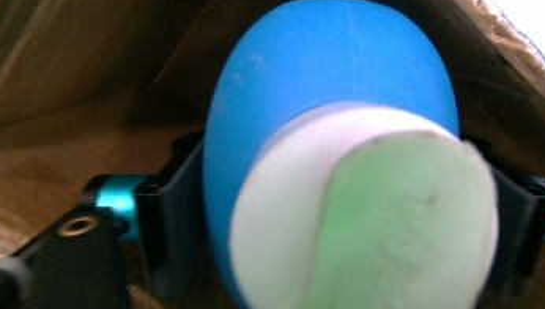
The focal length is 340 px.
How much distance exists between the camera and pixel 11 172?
0.09m

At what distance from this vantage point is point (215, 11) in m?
0.21

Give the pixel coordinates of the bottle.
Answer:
(333, 59)

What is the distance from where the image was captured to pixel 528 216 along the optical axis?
0.235ft

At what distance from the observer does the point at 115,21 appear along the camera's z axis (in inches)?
4.49

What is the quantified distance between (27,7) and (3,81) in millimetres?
19

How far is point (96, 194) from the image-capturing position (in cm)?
7.8

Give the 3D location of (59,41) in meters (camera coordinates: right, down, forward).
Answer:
(-0.055, -0.029, 0.091)

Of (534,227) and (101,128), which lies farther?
(101,128)

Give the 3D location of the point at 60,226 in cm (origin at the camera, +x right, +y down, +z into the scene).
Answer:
(-4.0, 1.4, 6.8)

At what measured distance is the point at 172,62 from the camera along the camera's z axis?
0.708 ft

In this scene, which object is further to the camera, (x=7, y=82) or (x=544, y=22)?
(x=544, y=22)

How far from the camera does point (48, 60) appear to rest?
9.2cm

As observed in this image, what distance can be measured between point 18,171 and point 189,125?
0.12m

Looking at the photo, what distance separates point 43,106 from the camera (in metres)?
0.11

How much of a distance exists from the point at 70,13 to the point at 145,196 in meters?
0.05

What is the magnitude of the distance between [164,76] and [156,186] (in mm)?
157
